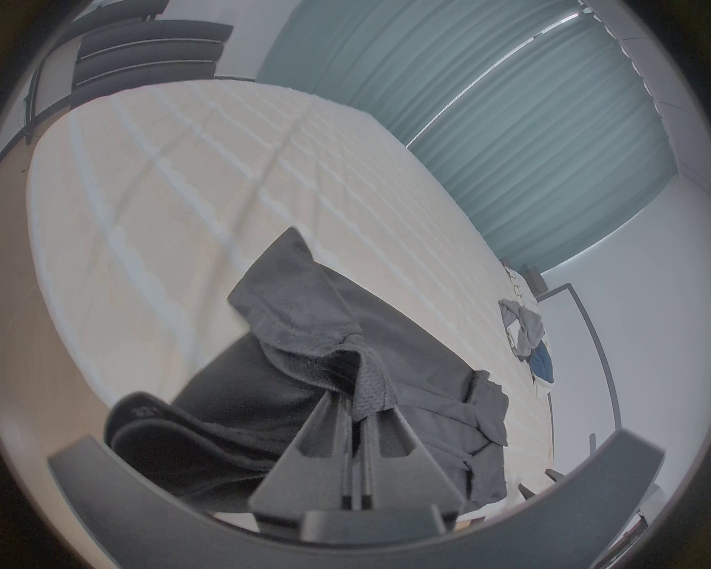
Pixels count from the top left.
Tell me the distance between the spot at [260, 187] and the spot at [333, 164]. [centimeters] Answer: 18.2 cm
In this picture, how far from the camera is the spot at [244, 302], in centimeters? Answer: 12.6 cm
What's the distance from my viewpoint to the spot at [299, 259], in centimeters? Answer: 16.5 cm
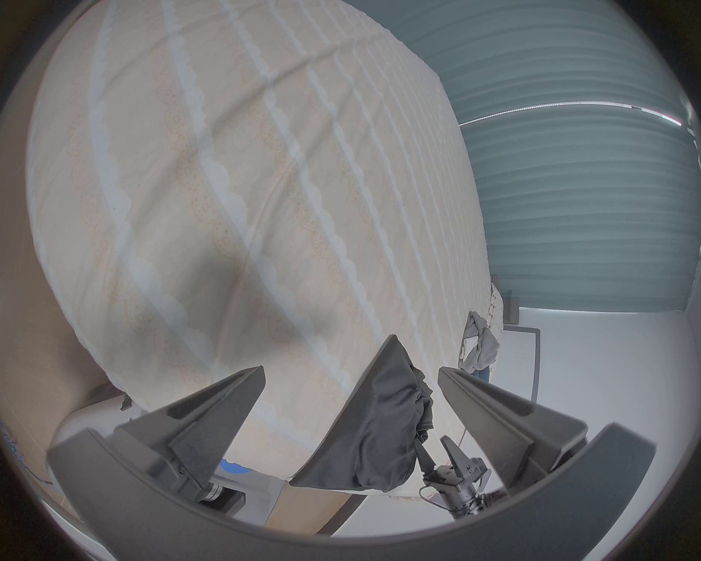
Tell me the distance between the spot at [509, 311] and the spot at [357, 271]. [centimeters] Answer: 198.2 cm
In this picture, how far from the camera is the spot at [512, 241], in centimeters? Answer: 123.4 cm
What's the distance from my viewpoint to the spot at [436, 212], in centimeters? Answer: 38.8 cm
